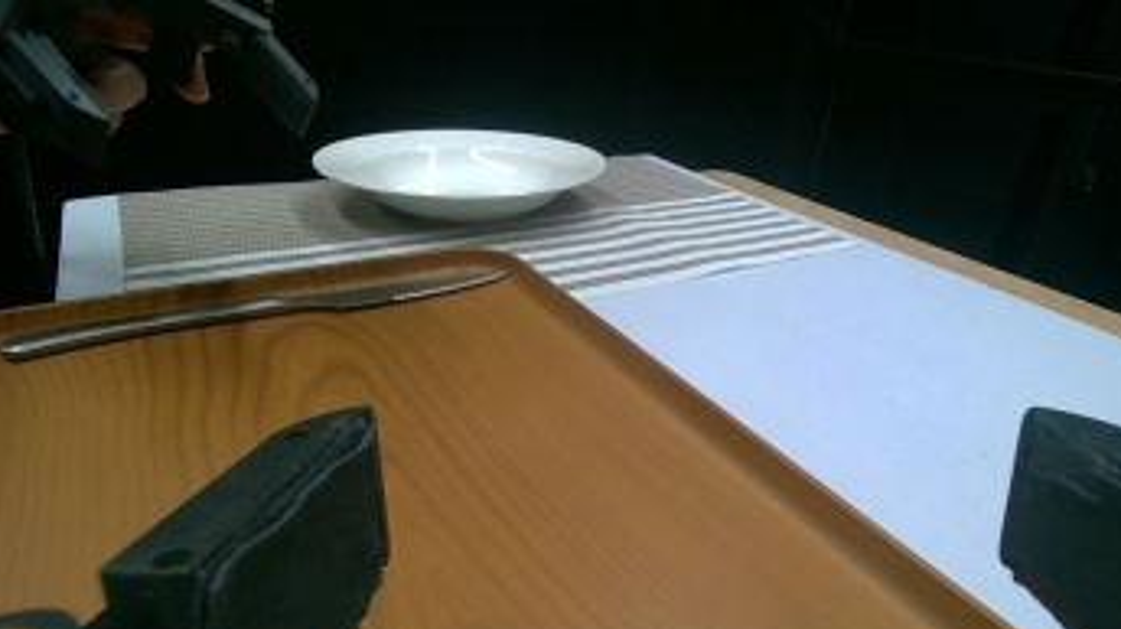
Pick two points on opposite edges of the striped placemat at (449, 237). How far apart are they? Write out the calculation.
Actual span ≈ 47.3 cm
Endpoints: (124, 262), (793, 212)
Span in the image = √((793 − 124)² + (262 − 212)²) = 671 px
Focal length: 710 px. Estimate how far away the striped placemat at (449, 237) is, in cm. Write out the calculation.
Depth = focal length × actual span ÷ span in the image = 710 × 47.3 ÷ 671 = 50.0 cm
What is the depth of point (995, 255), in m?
1.302
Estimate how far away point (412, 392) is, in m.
0.301
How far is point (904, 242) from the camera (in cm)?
54.9
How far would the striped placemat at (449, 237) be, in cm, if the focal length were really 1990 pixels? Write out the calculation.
Depth = focal length × actual span ÷ span in the image = 1990 × 47.3 ÷ 671 = 140.3 cm
